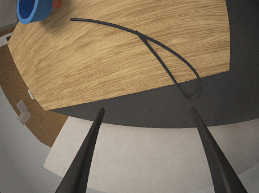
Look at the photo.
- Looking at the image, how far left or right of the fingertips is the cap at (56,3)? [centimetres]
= left: 17.1
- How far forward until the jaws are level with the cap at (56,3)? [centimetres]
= 11.6
